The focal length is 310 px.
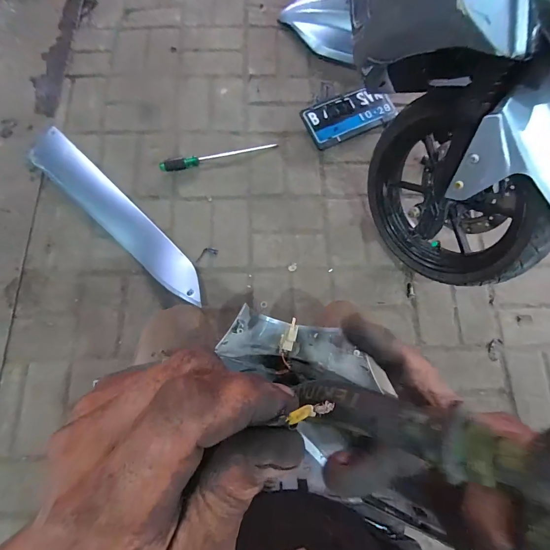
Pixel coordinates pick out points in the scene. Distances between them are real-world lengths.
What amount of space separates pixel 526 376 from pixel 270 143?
917 mm

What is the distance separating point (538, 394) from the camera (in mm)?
775

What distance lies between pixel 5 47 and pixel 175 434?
151.6cm

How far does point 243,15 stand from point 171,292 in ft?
3.229

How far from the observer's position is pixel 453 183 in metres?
0.535

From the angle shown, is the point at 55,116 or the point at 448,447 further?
the point at 55,116

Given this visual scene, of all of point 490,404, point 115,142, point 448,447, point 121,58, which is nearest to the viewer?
point 448,447

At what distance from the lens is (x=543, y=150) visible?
0.442m

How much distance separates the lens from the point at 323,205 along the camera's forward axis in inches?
35.29

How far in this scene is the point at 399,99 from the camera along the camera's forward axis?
0.982 m

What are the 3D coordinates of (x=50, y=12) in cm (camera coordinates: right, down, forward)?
(-77.2, -90.4, 108.2)

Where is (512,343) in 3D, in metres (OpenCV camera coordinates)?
(0.609, 0.175, 0.806)

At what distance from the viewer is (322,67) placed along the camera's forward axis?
3.398 feet

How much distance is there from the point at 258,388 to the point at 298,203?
83.9cm

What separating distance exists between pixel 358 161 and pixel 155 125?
0.609m

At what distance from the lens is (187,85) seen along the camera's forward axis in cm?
95.9

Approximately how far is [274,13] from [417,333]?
1.136m

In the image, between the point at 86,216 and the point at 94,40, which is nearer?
the point at 86,216

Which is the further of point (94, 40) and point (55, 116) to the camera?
point (94, 40)

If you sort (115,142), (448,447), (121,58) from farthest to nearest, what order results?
(121,58) > (115,142) > (448,447)

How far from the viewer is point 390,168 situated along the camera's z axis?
0.741 m

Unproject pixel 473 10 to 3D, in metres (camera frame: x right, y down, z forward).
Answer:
(0.205, -0.273, 0.325)

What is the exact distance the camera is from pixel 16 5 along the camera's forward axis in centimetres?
110.9
